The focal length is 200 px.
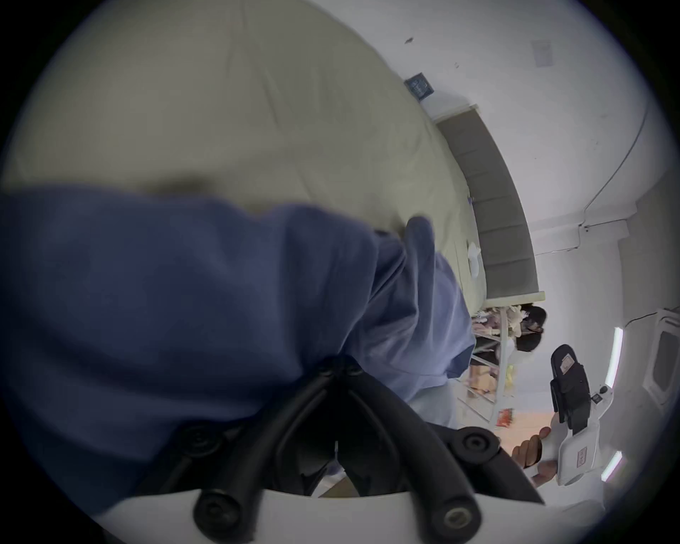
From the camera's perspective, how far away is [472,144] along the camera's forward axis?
82.3cm

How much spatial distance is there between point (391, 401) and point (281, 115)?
0.560 ft

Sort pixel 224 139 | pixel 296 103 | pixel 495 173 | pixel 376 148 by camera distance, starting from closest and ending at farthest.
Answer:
1. pixel 224 139
2. pixel 296 103
3. pixel 376 148
4. pixel 495 173

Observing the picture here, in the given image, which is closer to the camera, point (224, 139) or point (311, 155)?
point (224, 139)

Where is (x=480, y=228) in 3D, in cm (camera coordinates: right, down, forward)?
(68.5, -21.2, 82.0)

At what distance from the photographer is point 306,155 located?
0.118m

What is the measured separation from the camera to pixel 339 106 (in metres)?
0.161

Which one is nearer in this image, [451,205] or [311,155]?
[311,155]

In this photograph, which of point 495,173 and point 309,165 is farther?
point 495,173

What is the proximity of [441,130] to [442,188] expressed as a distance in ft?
2.906

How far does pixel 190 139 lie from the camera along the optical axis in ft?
0.210

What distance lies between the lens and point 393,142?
0.815 feet

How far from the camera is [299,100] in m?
0.120

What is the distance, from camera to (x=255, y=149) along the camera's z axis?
0.299ft

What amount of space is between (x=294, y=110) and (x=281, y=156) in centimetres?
5.3

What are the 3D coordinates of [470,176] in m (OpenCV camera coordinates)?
(0.689, -0.506, 0.845)

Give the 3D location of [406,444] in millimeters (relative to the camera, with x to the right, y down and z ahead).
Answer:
(20, 53, 44)

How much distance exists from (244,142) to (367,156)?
12.9 cm

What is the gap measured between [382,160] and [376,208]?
0.077 meters

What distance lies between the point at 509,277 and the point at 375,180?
92.9 cm

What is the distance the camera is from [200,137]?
0.068 metres

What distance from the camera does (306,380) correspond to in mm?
81

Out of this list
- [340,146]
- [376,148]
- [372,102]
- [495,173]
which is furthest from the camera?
[495,173]
